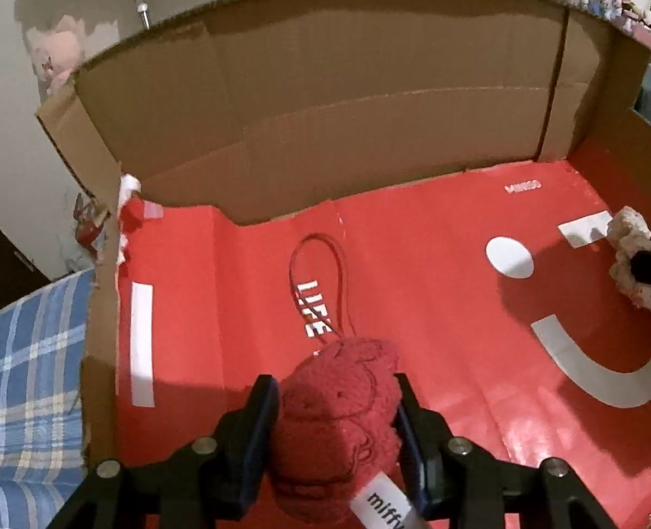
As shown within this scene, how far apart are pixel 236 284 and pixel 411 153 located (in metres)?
0.133

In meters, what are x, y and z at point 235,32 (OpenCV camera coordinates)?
(-0.040, -0.106, 0.121)

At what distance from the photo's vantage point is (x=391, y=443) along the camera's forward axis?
0.081 metres

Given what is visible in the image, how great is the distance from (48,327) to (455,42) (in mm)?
334

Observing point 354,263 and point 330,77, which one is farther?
point 354,263

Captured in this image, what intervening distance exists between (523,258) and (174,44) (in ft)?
0.709

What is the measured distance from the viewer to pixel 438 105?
0.177m

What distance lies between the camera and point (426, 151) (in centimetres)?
20.3

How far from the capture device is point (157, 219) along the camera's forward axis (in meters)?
0.169

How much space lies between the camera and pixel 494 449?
0.115 meters

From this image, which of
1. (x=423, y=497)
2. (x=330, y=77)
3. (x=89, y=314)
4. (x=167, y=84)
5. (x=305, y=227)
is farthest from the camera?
(x=305, y=227)

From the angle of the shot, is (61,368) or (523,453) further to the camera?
(61,368)

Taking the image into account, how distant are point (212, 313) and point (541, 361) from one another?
0.536ft

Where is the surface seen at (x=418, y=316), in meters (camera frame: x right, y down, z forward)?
(0.046, 0.025, 0.161)

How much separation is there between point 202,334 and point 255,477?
0.083 metres

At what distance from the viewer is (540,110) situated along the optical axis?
18.8 cm

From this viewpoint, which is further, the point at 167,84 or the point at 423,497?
the point at 167,84

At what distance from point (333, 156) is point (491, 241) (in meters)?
0.107

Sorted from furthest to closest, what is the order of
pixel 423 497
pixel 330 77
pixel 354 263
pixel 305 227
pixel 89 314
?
pixel 305 227
pixel 354 263
pixel 330 77
pixel 89 314
pixel 423 497

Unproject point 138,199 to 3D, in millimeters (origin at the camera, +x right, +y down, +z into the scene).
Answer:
(-103, -38, 161)

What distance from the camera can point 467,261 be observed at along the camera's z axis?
17.7cm

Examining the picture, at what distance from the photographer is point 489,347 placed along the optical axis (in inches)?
5.72

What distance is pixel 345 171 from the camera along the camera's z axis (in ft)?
0.660
